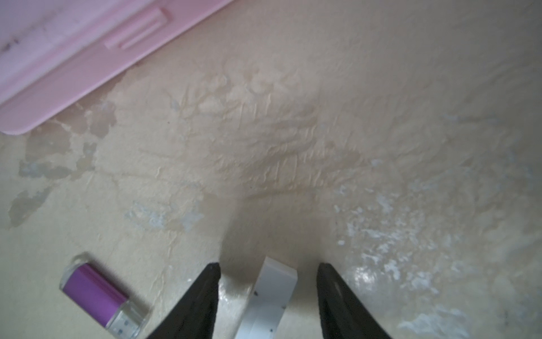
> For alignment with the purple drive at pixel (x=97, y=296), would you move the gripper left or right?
left
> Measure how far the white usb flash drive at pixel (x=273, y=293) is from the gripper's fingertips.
approximately 0.7 centimetres
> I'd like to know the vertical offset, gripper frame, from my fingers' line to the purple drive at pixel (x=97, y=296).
1.6 centimetres down
